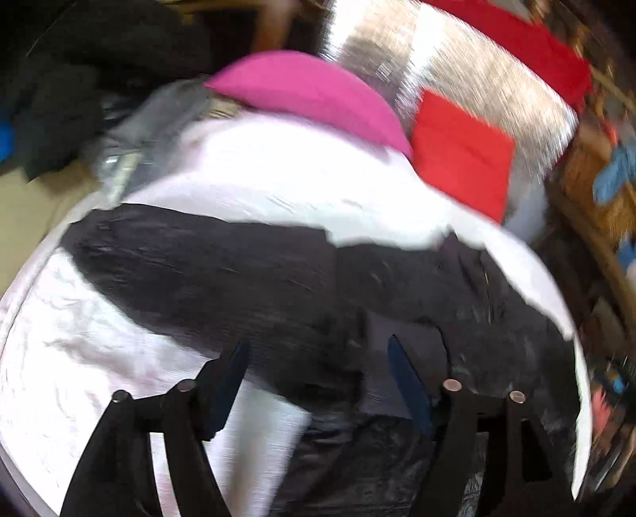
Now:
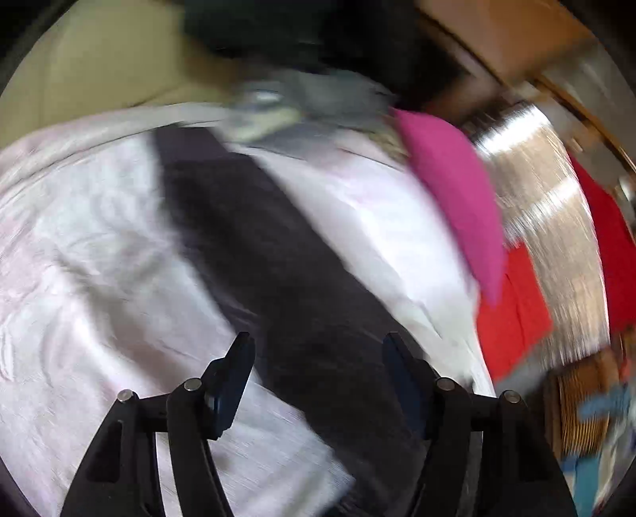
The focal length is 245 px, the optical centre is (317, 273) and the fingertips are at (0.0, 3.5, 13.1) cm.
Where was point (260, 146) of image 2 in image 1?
[130, 191]
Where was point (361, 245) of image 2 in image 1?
[242, 194]
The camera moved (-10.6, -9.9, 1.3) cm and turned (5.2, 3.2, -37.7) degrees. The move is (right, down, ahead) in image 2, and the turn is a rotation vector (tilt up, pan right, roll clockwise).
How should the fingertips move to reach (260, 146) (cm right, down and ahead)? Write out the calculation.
In image 1: (130, 191)
Lens distortion: too large to triangulate
Estimated depth ~ 27.7 cm
Right of the camera ~ -7.3 cm
Down from the camera ~ -16.3 cm
From the fingertips = (right, down, depth) - fingertips = (-7.3, -16.3, 27.7) - (0.0, 3.5, 13.1) = (-7.3, -19.8, 14.6) cm
If I closed now, would that point be between the fingertips? no
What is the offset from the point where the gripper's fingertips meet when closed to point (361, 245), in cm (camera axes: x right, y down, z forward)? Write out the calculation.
In image 1: (242, 194)
Lens distortion: small
With the camera's turn undone = (242, 194) rotated by (-5.2, -3.2, 37.7) degrees = (287, 183)
Parallax in x = 287 - 361 = -74 px
Pixels from centre = 287 - 317 = -30 px
Depth = (focal length * move right - pixels from centre * move ahead) / parallax = (245 * (-10.6) - (-30) * 1.3) / (-74) = (-2597 - (-39)) / (-74) = -2558 / (-74) = 34.6 cm
Right of the camera ~ 6.4 cm
Down from the camera ~ -3.9 cm
From the fingertips = (right, down, depth) - fingertips = (6.4, -3.9, 34.6) - (0.0, 3.5, 13.1) = (6.4, -7.4, 21.5) cm
If I closed now, would that point be between the fingertips? no
